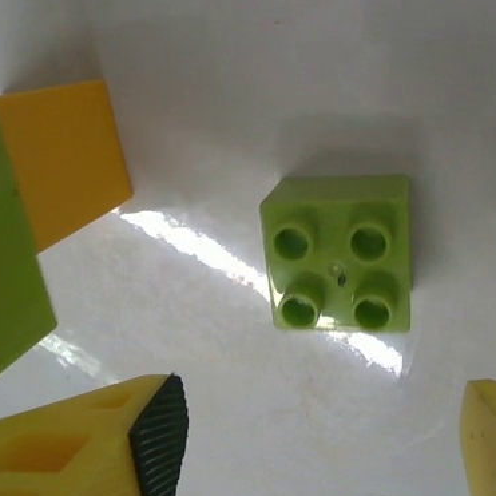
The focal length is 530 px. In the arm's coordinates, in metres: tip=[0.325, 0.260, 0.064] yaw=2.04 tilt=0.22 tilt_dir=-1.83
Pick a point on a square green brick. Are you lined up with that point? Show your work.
Square green brick: at (338, 253)
Going straight down, the gripper lands at: (340, 327)
Offset right in the image ≈ -0.001 m
Offset up in the image ≈ 0.017 m
Image right, in the arm's axes = (cos(yaw), sin(yaw)) = (cos(2.04), sin(2.04)) = (-0.452, 0.892)
Image up, in the arm's axes = (-sin(yaw), cos(yaw)) = (-0.892, -0.452)
Move = offset right × image right + offset up × image up = -0.001 × (-0.452, 0.892) + 0.017 × (-0.892, -0.452) = (-0.015, -0.009) m
Target = tip + move = (0.325, 0.260) + (-0.015, -0.009) = (0.310, 0.251) m
Length of the move = √((-0.015)² + (-0.009)²) = 0.017 m
Lined up (within 0.02 m)? 0.017 < 0.02, so yes
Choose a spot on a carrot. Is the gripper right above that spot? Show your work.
Carrot: at (63, 159)
Going straight down, the gripper lands at: (340, 327)
Offset right in the image ≈ -0.062 m
Offset up in the image ≈ 0.036 m
Image right, in the arm's axes = (cos(yaw), sin(yaw)) = (cos(2.04), sin(2.04)) = (-0.452, 0.892)
Image up, in the arm's axes = (-sin(yaw), cos(yaw)) = (-0.892, -0.452)
Move = offset right × image right + offset up × image up = -0.062 × (-0.452, 0.892) + 0.036 × (-0.892, -0.452) = (-0.004, -0.072) m
Target = tip + move = (0.325, 0.260) + (-0.004, -0.072) = (0.321, 0.188) m
Length of the move = √((-0.004)² + (-0.072)²) = 0.072 m
Lined up (within 0.02 m)? 0.072 ≥ 0.02, so no
